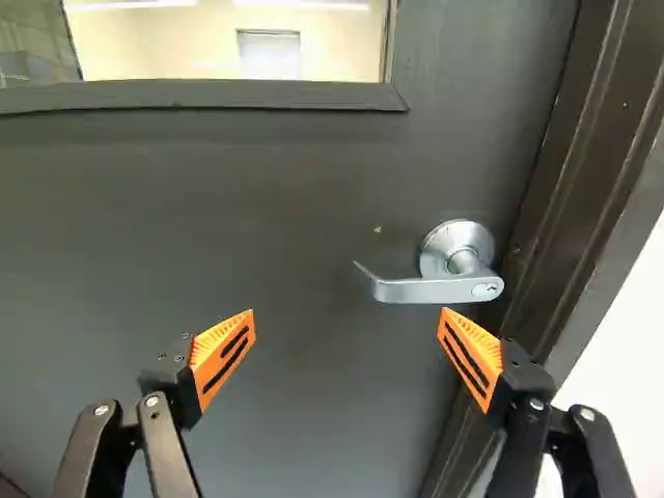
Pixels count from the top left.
Prompt: Judge whether the silver lever handle near x=436, y=289 lies more than 5 inches away from the camera.
Response: Yes.

Prompt: Judge whether point x=289, y=234 lies more than 6 inches away from the camera.
Response: Yes.

Prompt: Judge whether point x=125, y=241 lies more than 4.8 inches away from the camera.
Response: Yes.

Prompt: Judge whether point x=141, y=75 lies more than 3.4 inches away from the camera.
Response: Yes.

Prompt: Judge whether point x=335, y=168 lies more than 6.4 inches away from the camera.
Response: Yes.

Prompt: Judge whether point x=470, y=61 lies more than 3 inches away from the camera.
Response: Yes.

Prompt: How far back from the lens is point x=87, y=97? Answer in inches.
Response: 7.9 inches.

Prompt: Estimate depth: point x=122, y=443. Answer in inches.
Response: 4.0 inches.

